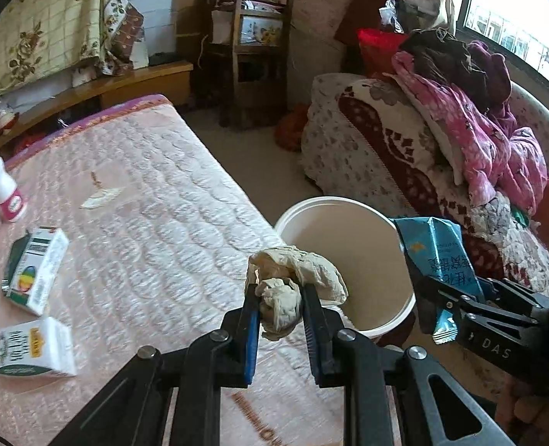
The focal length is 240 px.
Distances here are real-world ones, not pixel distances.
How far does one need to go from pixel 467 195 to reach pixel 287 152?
909mm

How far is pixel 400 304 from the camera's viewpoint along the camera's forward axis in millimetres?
341

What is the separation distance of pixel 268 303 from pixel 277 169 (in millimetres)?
1035

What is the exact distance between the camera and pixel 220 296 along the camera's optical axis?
20.2cm

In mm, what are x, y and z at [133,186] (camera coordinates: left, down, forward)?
(196, -52, 285)

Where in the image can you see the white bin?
[387,320]

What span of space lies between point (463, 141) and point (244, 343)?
0.662m

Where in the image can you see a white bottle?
(7, 193)

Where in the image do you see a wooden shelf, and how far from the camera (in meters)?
[251,54], 1.087 meters

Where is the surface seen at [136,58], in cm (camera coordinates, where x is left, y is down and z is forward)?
(81.3, -97.5, 96.5)

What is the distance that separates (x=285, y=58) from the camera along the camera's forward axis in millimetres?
1179

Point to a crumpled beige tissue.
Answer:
(298, 274)

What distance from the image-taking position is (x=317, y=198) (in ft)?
1.394

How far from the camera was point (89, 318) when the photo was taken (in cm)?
16.0

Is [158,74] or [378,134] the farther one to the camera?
[158,74]

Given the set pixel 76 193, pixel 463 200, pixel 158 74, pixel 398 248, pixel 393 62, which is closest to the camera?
pixel 76 193

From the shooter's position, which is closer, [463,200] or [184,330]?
[184,330]

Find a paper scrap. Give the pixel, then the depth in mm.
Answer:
[99,196], 265 mm

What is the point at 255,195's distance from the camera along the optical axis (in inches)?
38.00

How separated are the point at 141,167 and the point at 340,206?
1.169ft

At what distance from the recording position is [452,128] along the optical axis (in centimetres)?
45.6

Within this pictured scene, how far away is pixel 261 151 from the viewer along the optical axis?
1.186 m
